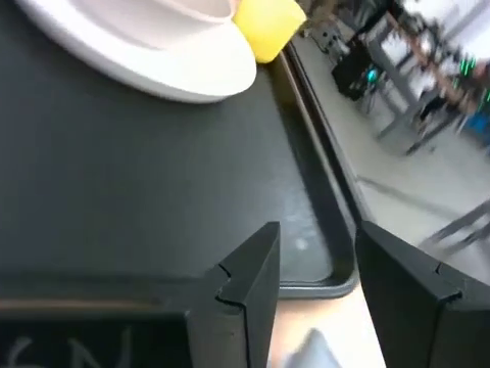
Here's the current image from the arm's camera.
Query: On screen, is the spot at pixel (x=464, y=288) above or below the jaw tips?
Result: Below.
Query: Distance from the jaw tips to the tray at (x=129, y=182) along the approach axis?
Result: Roughly 0.123 m.
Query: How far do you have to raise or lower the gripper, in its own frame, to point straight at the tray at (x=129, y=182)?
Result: 0.025 m down.
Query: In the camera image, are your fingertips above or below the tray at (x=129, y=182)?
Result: Below.
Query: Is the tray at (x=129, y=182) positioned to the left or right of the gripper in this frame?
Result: Left.
